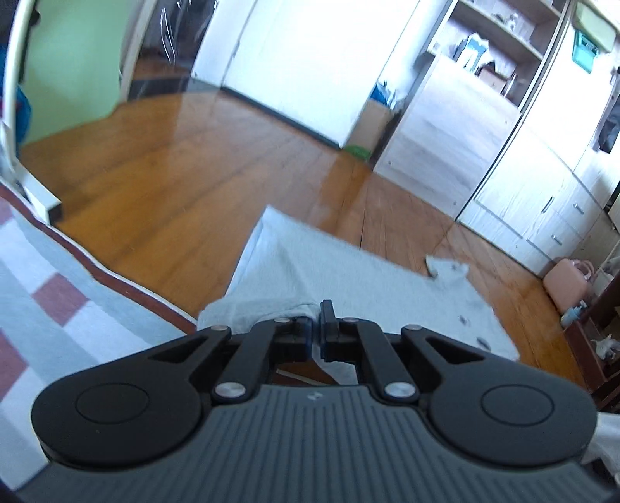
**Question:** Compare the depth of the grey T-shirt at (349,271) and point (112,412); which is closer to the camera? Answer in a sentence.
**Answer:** When the grey T-shirt at (349,271) and point (112,412) are compared by distance to the camera, the closer is point (112,412).

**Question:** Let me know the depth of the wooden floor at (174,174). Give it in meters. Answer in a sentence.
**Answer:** From the viewpoint of this photo, the wooden floor at (174,174) is 0.518 m away.

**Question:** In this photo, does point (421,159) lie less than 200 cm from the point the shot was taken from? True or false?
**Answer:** True.

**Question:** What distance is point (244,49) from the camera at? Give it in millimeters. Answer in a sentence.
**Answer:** Measured from the camera, point (244,49) is 1063 mm away.

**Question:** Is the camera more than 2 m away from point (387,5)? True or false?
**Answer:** False.

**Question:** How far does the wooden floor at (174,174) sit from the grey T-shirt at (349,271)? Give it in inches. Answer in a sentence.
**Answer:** The real-world distance between the grey T-shirt at (349,271) and the wooden floor at (174,174) is approximately 15.2 in.

